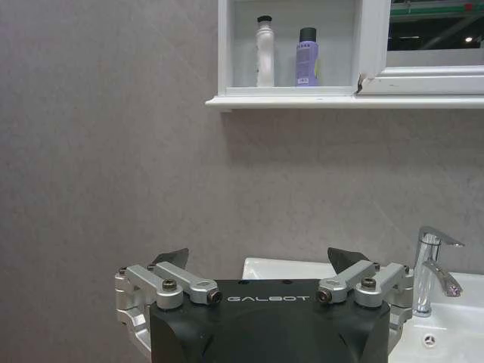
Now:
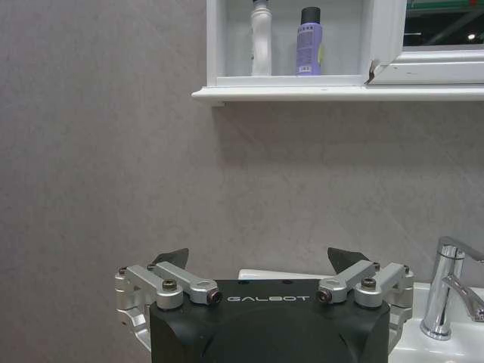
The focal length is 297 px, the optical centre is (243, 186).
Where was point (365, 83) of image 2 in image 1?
[354, 93]
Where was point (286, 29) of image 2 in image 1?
[287, 44]
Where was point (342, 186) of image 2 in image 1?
[336, 183]
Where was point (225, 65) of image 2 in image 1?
[233, 76]
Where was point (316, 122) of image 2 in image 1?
[313, 127]
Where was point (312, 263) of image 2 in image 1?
[311, 252]
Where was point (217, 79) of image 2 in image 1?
[226, 89]
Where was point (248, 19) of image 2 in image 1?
[253, 37]
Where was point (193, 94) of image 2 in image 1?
[206, 103]
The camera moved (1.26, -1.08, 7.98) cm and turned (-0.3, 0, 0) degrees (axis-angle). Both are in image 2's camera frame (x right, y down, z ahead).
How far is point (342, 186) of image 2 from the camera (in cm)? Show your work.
Match in image 1: (336, 183)
Lens distortion: small
Corrected for the turn = (336, 183) rotated by (0.3, 0, 0) degrees = (336, 181)
Parallax in x = 336 - 342 = -6 px, too small to triangulate
Depth by eye ≈ 61.9 cm
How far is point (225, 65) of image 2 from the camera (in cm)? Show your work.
Match in image 1: (233, 76)
Lens distortion: small
Corrected for the turn = (233, 76) rotated by (0.3, 0, 0) degrees = (233, 74)
Parallax in y = 74 - 65 = 9 px, too small to triangulate
Depth by eye ≈ 59.5 cm
